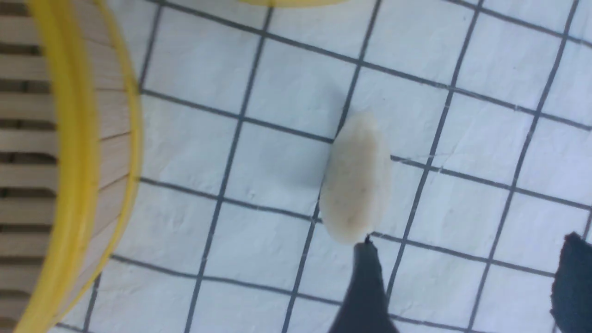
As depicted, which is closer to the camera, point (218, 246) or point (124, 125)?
point (124, 125)

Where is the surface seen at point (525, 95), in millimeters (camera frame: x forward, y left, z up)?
(230, -120, 43)

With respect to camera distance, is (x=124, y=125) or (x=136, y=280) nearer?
(x=124, y=125)

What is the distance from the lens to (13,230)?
188 mm

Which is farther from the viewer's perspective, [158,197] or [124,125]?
[158,197]

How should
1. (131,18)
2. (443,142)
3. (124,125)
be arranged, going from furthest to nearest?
(443,142) → (131,18) → (124,125)

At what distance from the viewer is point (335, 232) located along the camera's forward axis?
0.22m

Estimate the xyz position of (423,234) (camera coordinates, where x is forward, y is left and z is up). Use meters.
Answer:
(0.232, -0.066, -0.033)

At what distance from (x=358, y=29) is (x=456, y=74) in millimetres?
58

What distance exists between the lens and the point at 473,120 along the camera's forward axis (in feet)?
0.75

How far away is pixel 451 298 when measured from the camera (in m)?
0.24

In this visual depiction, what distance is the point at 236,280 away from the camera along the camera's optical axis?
22.6 cm

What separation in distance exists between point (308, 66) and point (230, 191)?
7.7 centimetres

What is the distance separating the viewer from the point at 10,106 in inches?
7.11

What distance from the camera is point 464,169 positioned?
0.756 ft

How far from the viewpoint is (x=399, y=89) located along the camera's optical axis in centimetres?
22.3

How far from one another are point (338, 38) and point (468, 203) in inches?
4.50

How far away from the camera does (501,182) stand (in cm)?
23.3

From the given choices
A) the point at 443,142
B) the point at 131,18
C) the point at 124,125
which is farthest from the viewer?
the point at 443,142

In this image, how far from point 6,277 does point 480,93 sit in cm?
24.8

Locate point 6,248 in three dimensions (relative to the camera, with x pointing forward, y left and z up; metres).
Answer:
(0.188, 0.134, -0.033)

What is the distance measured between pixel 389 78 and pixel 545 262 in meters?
0.14

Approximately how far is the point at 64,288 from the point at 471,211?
0.20m
